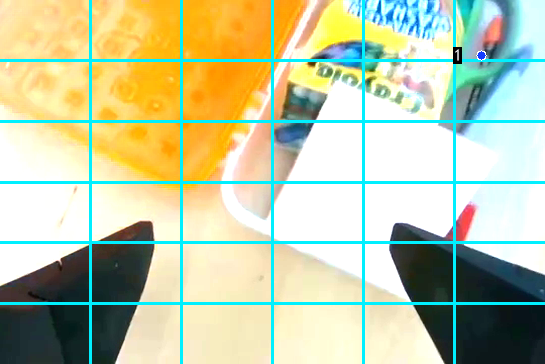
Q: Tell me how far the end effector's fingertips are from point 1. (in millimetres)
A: Close to 192 mm.
